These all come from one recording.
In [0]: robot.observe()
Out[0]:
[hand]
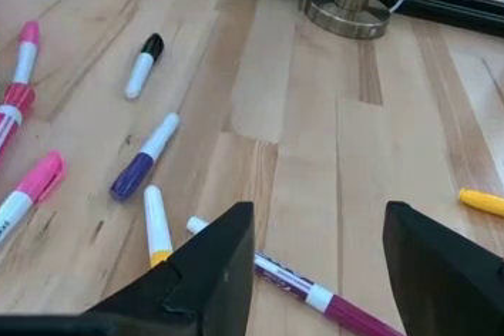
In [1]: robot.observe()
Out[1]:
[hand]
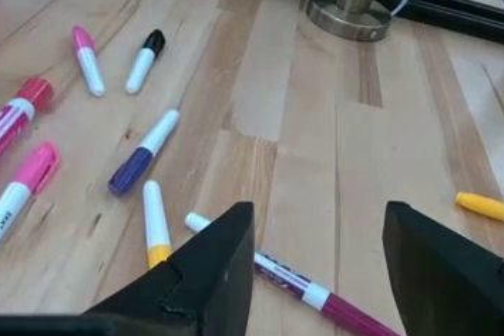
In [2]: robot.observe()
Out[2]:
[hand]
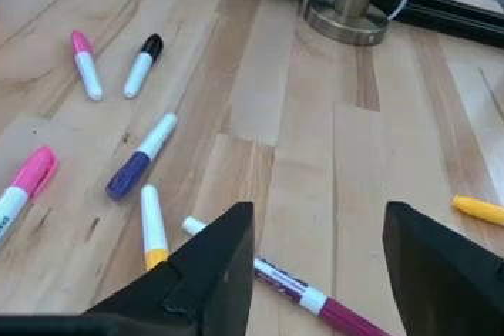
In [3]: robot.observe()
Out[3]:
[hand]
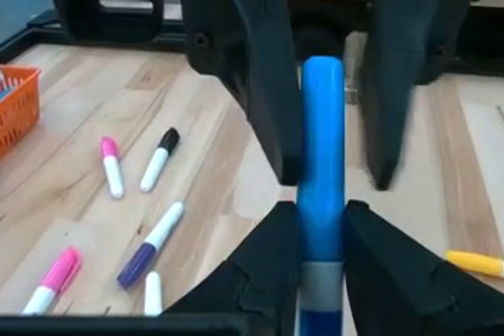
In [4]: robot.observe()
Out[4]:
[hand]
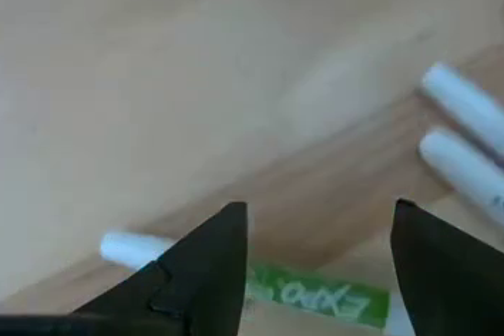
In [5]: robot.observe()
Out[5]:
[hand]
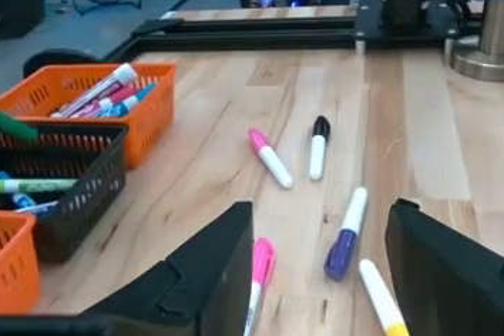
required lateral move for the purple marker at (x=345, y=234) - Right.
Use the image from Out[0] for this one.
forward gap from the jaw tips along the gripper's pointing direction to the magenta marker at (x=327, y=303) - 9.9 cm.
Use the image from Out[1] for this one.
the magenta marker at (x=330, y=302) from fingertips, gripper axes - Right 1.5 cm, down 10.2 cm, forward 9.9 cm.
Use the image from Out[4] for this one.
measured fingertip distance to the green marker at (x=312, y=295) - 2.1 cm.
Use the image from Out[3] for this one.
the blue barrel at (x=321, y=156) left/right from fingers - Left 0.1 cm.
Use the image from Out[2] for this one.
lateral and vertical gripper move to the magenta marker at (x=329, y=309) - Right 1.5 cm, down 10.5 cm.
